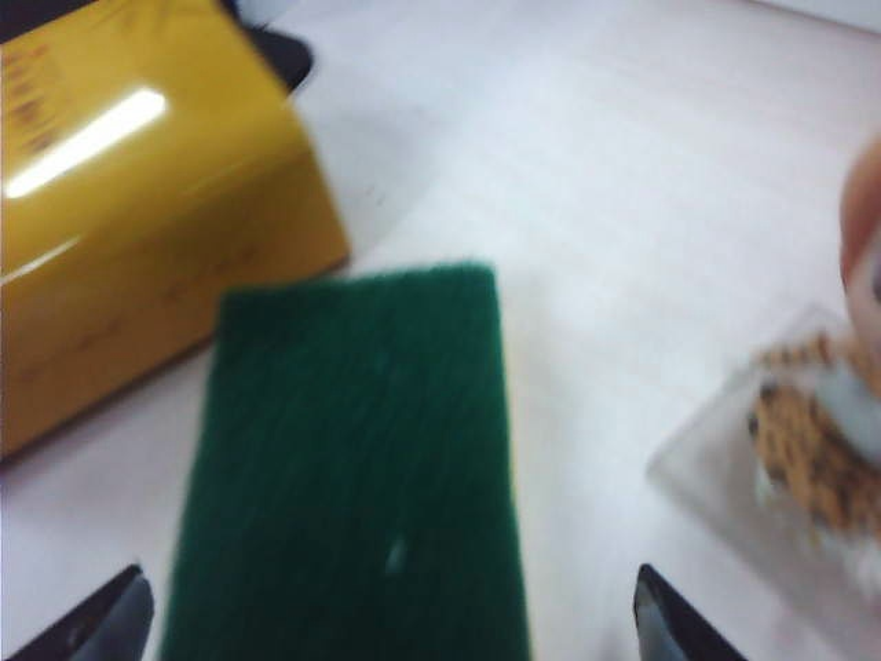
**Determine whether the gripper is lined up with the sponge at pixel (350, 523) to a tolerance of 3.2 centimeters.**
yes

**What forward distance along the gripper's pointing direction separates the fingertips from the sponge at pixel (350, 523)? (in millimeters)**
20

